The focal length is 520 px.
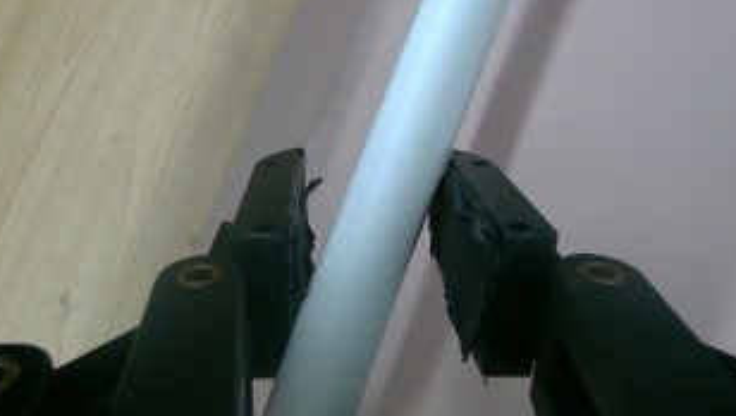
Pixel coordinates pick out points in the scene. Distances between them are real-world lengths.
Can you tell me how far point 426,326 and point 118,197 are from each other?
0.21 meters

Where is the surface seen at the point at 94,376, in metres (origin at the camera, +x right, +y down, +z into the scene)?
(-0.035, 0.022, 0.064)

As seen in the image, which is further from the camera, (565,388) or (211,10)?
(211,10)

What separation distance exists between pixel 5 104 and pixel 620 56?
34.3 cm

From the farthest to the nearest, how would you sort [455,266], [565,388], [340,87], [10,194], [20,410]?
[10,194] > [340,87] > [455,266] > [565,388] > [20,410]

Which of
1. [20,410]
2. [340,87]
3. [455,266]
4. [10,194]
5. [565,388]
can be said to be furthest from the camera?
[10,194]

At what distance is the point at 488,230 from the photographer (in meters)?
0.08

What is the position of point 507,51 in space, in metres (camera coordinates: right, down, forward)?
(0.060, -0.068, 0.227)

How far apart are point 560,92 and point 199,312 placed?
202 millimetres

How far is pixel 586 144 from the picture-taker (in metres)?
0.23

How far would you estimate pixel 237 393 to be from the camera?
56 millimetres

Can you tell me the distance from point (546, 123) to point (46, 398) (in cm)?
21.3

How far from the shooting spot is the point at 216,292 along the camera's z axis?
72 mm

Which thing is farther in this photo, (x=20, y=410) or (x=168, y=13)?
(x=168, y=13)

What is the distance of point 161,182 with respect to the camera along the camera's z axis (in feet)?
1.02

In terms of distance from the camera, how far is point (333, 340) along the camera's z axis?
8.6cm

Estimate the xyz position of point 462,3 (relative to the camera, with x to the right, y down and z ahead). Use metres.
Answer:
(0.018, -0.038, 0.098)

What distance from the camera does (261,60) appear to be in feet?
1.06

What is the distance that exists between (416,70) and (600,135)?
161 mm

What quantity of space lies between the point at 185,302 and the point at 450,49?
65 mm

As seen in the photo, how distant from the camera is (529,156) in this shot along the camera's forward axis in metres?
0.23

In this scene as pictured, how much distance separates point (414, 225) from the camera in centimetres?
9.5

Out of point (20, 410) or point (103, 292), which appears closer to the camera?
point (20, 410)
